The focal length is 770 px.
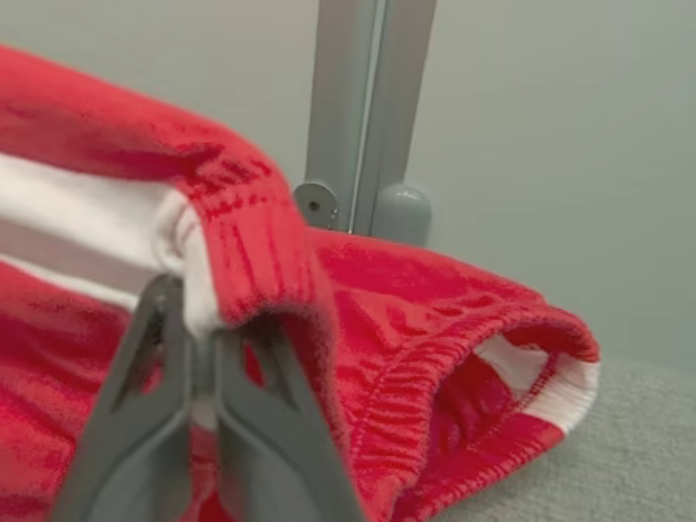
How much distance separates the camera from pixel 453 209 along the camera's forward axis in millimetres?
541

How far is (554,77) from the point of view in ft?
1.57

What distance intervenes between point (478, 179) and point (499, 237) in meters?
0.04

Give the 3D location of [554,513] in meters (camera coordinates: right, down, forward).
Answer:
(0.045, 0.057, 0.192)

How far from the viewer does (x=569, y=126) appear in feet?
1.62

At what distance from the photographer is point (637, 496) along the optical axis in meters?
0.20

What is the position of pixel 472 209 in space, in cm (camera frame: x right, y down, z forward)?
(7.9, -3.4, 53.7)

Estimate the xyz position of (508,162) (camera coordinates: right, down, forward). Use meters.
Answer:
(0.097, -0.062, 0.514)

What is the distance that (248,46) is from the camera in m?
0.50

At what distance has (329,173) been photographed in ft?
1.78

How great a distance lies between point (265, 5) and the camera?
484 mm

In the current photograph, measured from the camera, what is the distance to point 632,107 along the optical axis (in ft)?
1.57

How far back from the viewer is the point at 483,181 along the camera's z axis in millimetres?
525
